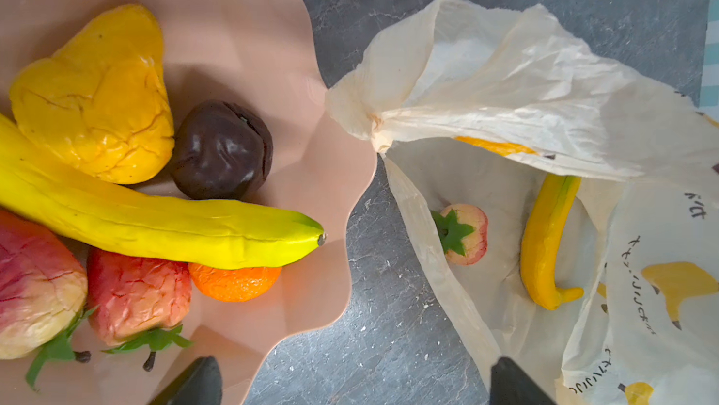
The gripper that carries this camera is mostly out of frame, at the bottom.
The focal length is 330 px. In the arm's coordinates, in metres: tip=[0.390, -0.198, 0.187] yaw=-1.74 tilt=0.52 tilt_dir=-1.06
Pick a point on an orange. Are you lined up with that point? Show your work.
Orange: at (233, 282)
Where the gripper would land: (280, 271)
Gap right in the image ≈ -0.022 m
Gap up in the image ≈ -0.013 m
Image right, in the arm's axes = (cos(yaw), sin(yaw)) = (cos(-1.74), sin(-1.74)) = (-0.168, -0.986)
Image up, in the arm's axes = (-sin(yaw), cos(yaw)) = (0.986, -0.168)
Move = gap right · image right + gap up · image up = -0.022 · (-0.168, -0.986) + (-0.013) · (0.986, -0.168) = (-0.009, 0.024) m
Target = tip + move = (0.390, -0.198) + (-0.009, 0.024) = (0.381, -0.174) m
Length of the move = √((-0.009)² + 0.024²) = 0.026 m
Lined up (within 0.02 m)? 0.026 ≥ 0.02, so no
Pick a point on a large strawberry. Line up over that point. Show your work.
Large strawberry: at (5, 280)
Where the gripper would land: (280, 271)
Gap right in the image ≈ -0.115 m
Gap up in the image ≈ 0.008 m, after correcting for the viewing angle (in raw pixels, the point is below the landing spot)
Image right, in the arm's axes = (cos(yaw), sin(yaw)) = (cos(-1.74), sin(-1.74)) = (-0.168, -0.986)
Image up, in the arm's axes = (-sin(yaw), cos(yaw)) = (0.986, -0.168)
Move = gap right · image right + gap up · image up = -0.115 · (-0.168, -0.986) + 0.008 · (0.986, -0.168) = (0.027, 0.112) m
Target = tip + move = (0.390, -0.198) + (0.027, 0.112) = (0.417, -0.086) m
Length of the move = √(0.027² + 0.112²) = 0.115 m
Lined up to begin with (within 0.02 m)? 0.115 ≥ 0.02, so no
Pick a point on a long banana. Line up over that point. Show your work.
Long banana: at (82, 199)
Where the gripper would land: (280, 271)
Gap right in the image ≈ -0.091 m
Gap up in the image ≈ 0.037 m
Image right, in the arm's axes = (cos(yaw), sin(yaw)) = (cos(-1.74), sin(-1.74)) = (-0.168, -0.986)
Image up, in the arm's axes = (-sin(yaw), cos(yaw)) = (0.986, -0.168)
Move = gap right · image right + gap up · image up = -0.091 · (-0.168, -0.986) + 0.037 · (0.986, -0.168) = (0.052, 0.084) m
Target = tip + move = (0.390, -0.198) + (0.052, 0.084) = (0.442, -0.114) m
Length of the move = √(0.052² + 0.084²) = 0.099 m
Lined up to begin with (within 0.02 m)? 0.099 ≥ 0.02, so no
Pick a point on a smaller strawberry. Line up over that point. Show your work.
Smaller strawberry: at (136, 295)
Where the gripper would land: (280, 271)
Gap right in the image ≈ -0.071 m
Gap up in the image ≈ -0.013 m
Image right, in the arm's axes = (cos(yaw), sin(yaw)) = (cos(-1.74), sin(-1.74)) = (-0.168, -0.986)
Image up, in the arm's axes = (-sin(yaw), cos(yaw)) = (0.986, -0.168)
Move = gap right · image right + gap up · image up = -0.071 · (-0.168, -0.986) + (-0.013) · (0.986, -0.168) = (-0.001, 0.072) m
Target = tip + move = (0.390, -0.198) + (-0.001, 0.072) = (0.389, -0.126) m
Length of the move = √((-0.001)² + 0.072²) = 0.072 m
Lined up to begin with (within 0.02 m)? 0.072 ≥ 0.02, so no
